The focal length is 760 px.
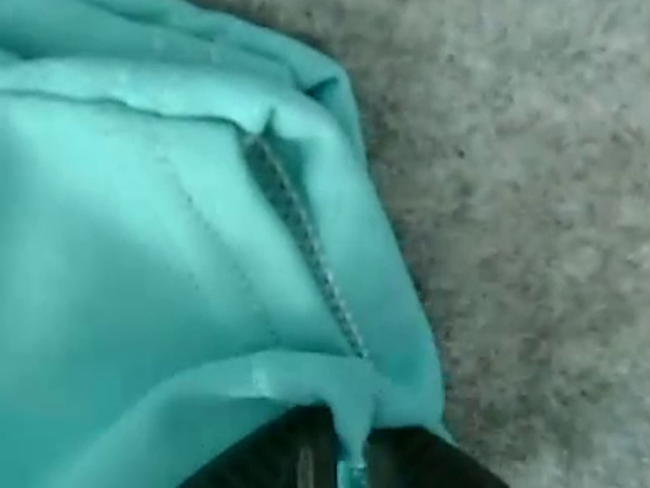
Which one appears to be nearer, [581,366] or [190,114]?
[190,114]

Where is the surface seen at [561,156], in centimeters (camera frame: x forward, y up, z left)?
(10.9, 1.3, -3.4)

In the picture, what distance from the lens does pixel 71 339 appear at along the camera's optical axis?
0.11 metres

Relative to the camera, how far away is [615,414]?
0.12m

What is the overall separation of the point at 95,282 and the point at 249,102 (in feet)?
0.11

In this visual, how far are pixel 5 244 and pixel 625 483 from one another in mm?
105

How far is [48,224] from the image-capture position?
0.10m

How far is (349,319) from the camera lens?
0.11 metres

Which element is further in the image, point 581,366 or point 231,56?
point 581,366

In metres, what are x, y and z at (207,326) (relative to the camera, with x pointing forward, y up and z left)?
(0.111, -0.012, 0.017)

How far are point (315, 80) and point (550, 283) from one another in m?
0.05

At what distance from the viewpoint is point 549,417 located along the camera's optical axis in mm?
124

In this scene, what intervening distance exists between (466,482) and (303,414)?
28 millimetres

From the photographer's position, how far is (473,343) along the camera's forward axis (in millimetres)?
120

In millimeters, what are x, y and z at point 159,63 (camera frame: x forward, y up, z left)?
(97, 22, 20)

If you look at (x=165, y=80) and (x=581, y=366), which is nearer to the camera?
(x=165, y=80)

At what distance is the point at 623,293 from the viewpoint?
0.12 m

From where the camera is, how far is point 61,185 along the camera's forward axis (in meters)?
0.10

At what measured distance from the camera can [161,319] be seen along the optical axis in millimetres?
110

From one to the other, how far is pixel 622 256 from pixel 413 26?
4.7 centimetres
